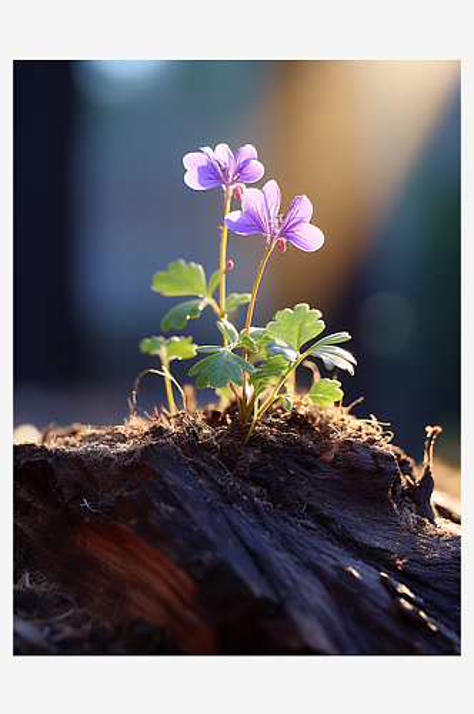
Q1. The spot at x=257, y=611 or the green leaf located at x=220, y=370, farther from camera?
Options: the spot at x=257, y=611 | the green leaf located at x=220, y=370
A1. the green leaf located at x=220, y=370

Q2. Give me the direct distance from the thin stem located at x=249, y=322 to the purple flower located at x=276, y=222. A rough figure will do.
A2. 2 centimeters

Q3. Give an estimate of the distance between the spot at x=340, y=451 and the green leaf located at x=220, y=370.
Options: 3 centimeters | 2 centimeters | 5 centimeters | 7 centimeters
A3. 3 centimeters

Q4. How far does the thin stem located at x=249, y=322 lie from the point of view of this shot?
Options: 6 centimeters | 19 centimeters | 10 centimeters
A4. 10 centimeters

Q5. Estimate the true distance between the spot at x=383, y=513 and the spot at x=162, y=567.
Options: 5 centimeters | 3 centimeters | 2 centimeters
A5. 5 centimeters

